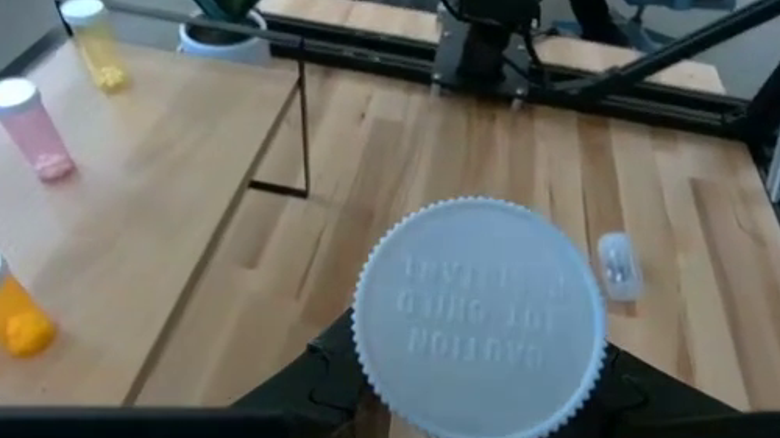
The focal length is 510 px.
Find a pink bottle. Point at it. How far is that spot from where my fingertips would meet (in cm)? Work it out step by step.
Where the fingertips would meet: pixel (455, 310), depth ≈ 11.0 cm
Pink bottle: pixel (11, 98), depth ≈ 28.1 cm
Forward = object depth − fingertip depth = 28.1 − 11.0 = 17.1 cm
Right of the fingertips ≈ -23.3 cm
Down from the fingertips ≈ -8.8 cm
Total distance = √(forward² + right² + down²) = √(17.1² + (-23.3)² + (-8.8)²) = 30.2 cm
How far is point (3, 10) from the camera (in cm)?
217.1
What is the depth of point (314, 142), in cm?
58.7
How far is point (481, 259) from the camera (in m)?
0.065
